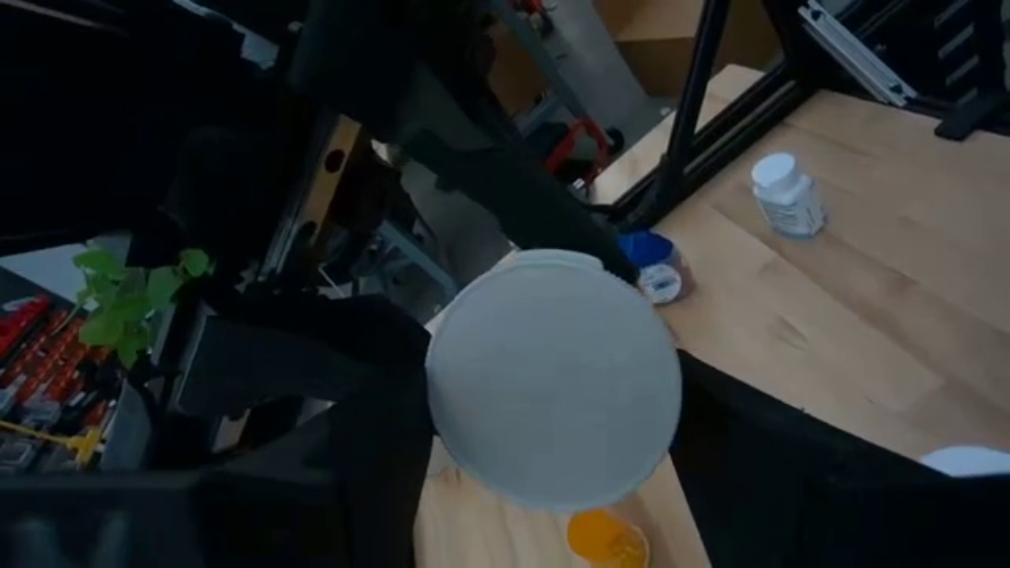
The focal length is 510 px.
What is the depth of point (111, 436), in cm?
13.2
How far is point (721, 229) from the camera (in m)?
0.596
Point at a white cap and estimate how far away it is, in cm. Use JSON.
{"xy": [777, 174], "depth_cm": 47.9}
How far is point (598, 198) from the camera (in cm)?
78.2
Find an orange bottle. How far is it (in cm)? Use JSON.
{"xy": [608, 541], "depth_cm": 40.1}
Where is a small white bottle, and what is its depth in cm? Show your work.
Position in the image: (791, 204)
Opposite edges: (767, 156), (808, 238)
Apparent span = √((808 − 767)² + (238 − 156)²) = 92 px
Physical span ≈ 9.5 cm
Depth = focal length × physical span / apparent span = 510 × 9.5 / 92 = 52.7 cm
